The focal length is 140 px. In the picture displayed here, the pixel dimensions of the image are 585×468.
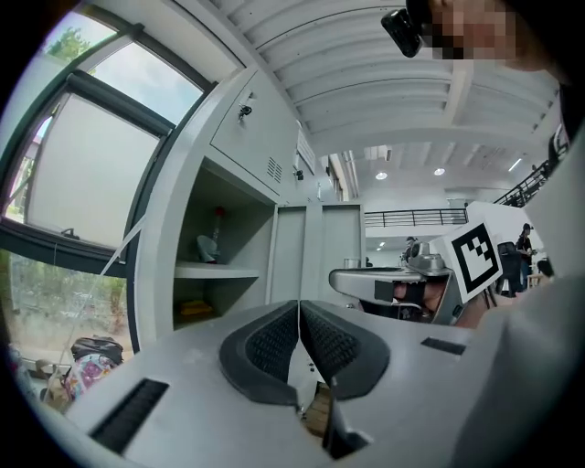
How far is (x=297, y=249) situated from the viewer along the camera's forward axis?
14.78 inches

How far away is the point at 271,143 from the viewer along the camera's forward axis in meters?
0.389

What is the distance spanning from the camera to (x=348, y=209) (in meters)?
0.361

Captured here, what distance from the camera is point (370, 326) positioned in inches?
2.33

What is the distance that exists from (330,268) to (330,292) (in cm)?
6.3

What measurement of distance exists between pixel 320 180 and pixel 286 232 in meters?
0.565

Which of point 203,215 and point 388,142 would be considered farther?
point 388,142

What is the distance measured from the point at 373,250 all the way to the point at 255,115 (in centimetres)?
648.8

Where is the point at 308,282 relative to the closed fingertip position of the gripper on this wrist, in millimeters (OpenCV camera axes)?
(25, 71, 225)

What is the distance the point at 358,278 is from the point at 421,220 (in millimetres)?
6951

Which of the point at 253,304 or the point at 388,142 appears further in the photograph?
the point at 388,142

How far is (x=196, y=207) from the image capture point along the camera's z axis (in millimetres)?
496

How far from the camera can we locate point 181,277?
8.20 inches

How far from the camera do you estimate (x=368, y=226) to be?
5862 mm

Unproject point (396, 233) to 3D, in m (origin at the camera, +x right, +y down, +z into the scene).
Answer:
(4.336, 0.007, 5.186)

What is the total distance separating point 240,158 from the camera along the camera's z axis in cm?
28.9

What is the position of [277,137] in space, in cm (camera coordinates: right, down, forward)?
(-6.2, -33.2, 42.0)

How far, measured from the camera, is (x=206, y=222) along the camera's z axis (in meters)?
0.536

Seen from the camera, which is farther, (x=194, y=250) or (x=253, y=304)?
(x=194, y=250)

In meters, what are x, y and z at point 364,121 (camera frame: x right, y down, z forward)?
(0.855, -1.398, 1.332)

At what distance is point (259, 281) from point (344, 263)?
258mm

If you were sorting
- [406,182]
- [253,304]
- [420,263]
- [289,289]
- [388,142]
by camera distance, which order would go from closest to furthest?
[420,263] → [289,289] → [253,304] → [388,142] → [406,182]

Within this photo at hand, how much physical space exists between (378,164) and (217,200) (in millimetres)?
5838

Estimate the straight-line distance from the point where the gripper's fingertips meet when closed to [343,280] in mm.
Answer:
60

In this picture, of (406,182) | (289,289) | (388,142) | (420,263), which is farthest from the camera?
(406,182)

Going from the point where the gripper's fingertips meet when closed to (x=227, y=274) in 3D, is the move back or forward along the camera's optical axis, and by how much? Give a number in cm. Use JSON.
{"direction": "forward", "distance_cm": 19.2}

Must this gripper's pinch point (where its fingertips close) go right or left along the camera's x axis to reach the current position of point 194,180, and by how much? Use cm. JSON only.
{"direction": "left", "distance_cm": 18.2}
